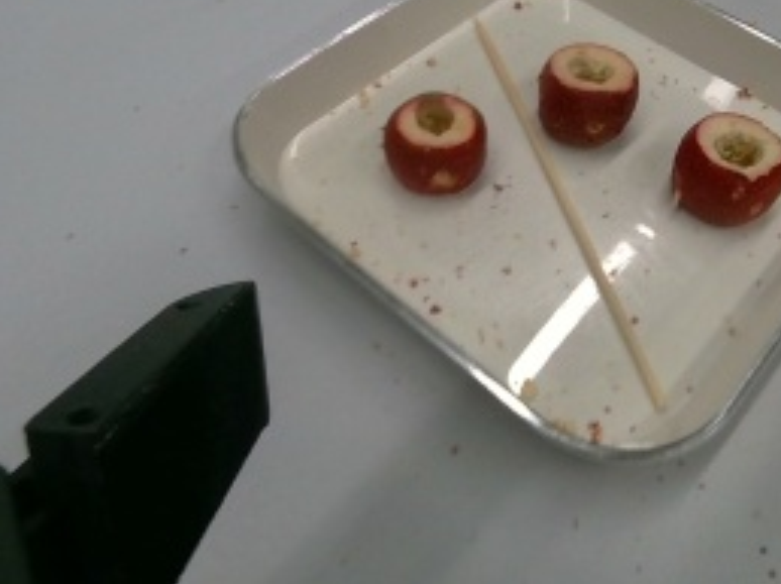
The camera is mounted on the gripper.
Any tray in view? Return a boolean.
true
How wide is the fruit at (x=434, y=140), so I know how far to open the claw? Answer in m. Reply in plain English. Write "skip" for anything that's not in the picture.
Close to 0.027 metres.
